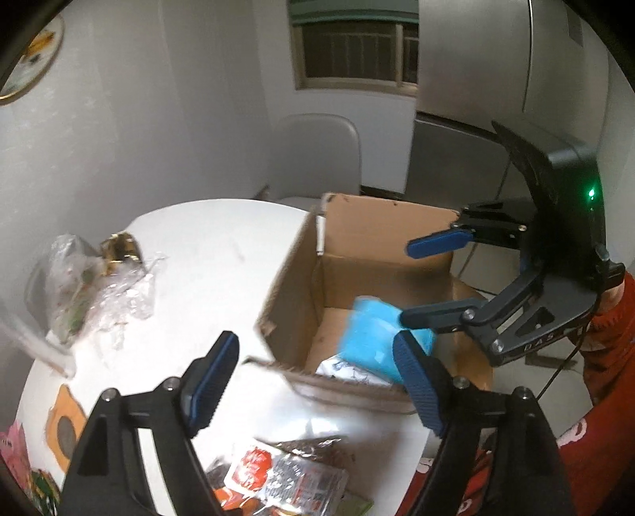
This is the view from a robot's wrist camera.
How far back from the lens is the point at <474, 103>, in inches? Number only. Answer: 22.4
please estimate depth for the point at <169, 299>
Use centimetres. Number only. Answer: 38.6
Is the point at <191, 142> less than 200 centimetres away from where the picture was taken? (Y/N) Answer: Y
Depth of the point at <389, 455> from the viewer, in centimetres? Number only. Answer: 21.7
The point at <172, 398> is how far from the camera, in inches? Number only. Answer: 2.7
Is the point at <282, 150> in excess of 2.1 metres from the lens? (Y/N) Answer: N
